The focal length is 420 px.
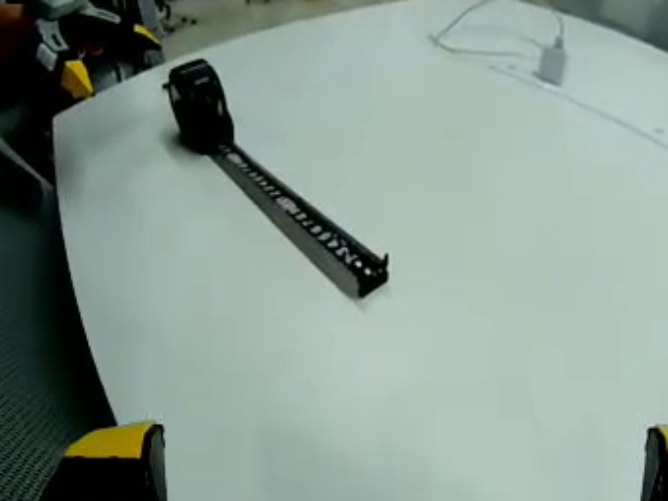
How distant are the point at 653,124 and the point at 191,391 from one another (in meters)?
0.532

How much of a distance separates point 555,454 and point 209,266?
0.809 ft

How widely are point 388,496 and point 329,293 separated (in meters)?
0.128

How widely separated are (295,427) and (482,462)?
95 mm

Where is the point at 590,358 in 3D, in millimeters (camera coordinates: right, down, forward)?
(145, 66, 202)

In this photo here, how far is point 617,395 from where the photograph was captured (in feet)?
0.601

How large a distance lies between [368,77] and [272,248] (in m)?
0.287

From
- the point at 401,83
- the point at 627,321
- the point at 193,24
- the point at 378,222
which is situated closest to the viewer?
the point at 627,321

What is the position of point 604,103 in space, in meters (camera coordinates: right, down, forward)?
(0.324, -0.180, 0.406)

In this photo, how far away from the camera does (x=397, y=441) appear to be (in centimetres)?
19.1

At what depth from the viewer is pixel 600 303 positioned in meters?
0.227

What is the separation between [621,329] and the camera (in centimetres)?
21.1

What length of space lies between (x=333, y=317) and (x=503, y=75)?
39.6 centimetres

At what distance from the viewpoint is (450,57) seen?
506 mm

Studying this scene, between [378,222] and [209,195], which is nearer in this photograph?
[378,222]

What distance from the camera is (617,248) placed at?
255 millimetres

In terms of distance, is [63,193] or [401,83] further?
[401,83]

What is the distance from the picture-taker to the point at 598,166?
0.322 metres

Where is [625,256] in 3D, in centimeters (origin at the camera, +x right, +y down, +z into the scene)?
(21.0, 0.7, 24.9)

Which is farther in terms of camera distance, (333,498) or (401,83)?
(401,83)

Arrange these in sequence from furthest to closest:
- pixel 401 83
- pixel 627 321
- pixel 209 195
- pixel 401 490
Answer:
pixel 401 83
pixel 209 195
pixel 627 321
pixel 401 490

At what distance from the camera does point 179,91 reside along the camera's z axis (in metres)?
0.390

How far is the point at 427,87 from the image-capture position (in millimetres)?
443
